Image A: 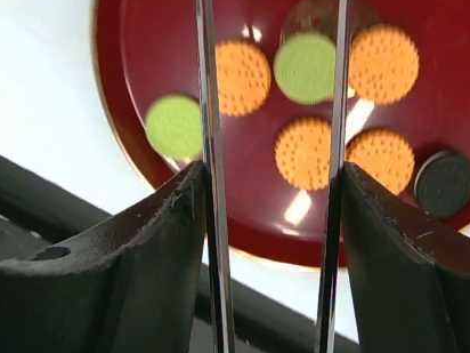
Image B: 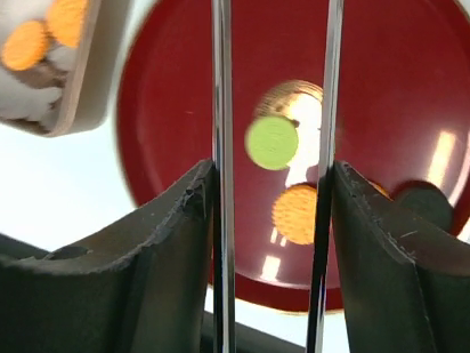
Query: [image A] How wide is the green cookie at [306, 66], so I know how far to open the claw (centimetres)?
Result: 3.9 centimetres, roughly.
